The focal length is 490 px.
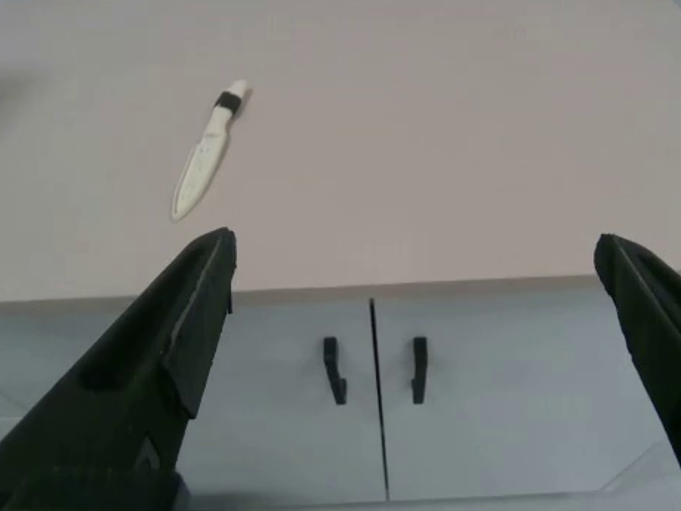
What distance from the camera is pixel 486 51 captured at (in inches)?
22.76

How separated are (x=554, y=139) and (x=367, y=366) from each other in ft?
0.955

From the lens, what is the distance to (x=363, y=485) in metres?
0.793

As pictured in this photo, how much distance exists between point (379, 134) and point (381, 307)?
0.596ft

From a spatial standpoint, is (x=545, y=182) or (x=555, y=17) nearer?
(x=545, y=182)

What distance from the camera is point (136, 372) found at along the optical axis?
0.085m

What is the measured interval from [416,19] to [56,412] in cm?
68.2

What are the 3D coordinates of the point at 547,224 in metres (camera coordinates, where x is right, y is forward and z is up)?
(0.171, 0.387, 0.026)

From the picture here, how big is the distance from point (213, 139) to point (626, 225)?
38.0 cm

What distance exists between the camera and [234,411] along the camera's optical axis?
555 mm

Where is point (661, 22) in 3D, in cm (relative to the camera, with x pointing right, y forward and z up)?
(42.4, 60.2, 30.9)

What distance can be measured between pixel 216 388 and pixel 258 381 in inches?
1.81

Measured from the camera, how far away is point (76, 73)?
1.984ft

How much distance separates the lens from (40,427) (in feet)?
0.238

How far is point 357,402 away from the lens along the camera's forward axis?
1.784 ft

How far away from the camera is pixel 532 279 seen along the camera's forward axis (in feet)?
1.172

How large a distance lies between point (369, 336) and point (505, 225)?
157 mm

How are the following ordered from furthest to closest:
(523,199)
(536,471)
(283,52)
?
(536,471)
(283,52)
(523,199)

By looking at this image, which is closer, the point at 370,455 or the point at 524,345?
the point at 524,345

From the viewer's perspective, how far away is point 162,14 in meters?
0.706

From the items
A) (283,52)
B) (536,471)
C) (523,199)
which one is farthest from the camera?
(536,471)

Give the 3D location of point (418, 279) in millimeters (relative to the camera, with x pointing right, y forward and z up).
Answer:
(59, 363, -18)

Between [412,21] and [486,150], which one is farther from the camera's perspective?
[412,21]
